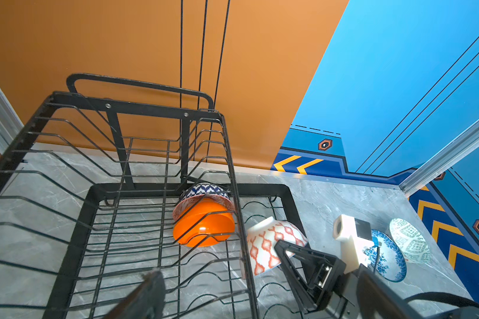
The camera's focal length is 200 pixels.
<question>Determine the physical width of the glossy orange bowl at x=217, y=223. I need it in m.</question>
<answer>0.107 metres</answer>
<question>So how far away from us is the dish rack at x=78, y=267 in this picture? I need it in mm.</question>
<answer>316 millimetres</answer>
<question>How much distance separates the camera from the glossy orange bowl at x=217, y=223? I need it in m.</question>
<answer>0.375 metres</answer>
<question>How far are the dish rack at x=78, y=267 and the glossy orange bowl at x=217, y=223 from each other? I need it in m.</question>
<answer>0.223 metres</answer>
